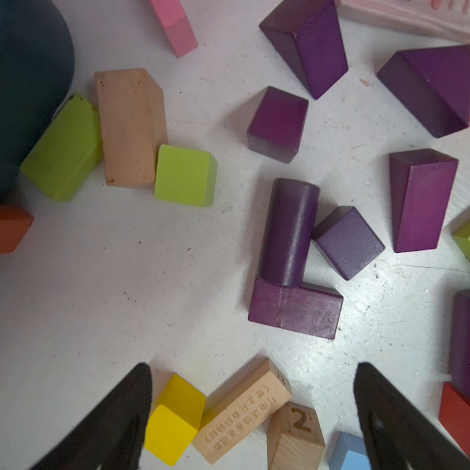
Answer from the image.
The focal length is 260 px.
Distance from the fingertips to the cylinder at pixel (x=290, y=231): 3.1 inches.
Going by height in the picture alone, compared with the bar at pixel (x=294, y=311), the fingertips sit lower.
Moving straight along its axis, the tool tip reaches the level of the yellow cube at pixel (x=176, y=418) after 1.3 inches.
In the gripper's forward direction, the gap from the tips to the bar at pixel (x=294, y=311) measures 2.7 inches.
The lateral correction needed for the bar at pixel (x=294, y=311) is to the right.
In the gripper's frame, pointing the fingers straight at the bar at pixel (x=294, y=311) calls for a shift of 1.1 inches right and 1.3 inches down.
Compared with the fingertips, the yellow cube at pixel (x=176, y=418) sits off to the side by 1.9 inches left.
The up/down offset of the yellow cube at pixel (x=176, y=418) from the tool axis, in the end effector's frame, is 3.2 inches down.
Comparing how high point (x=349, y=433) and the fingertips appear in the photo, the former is lower.
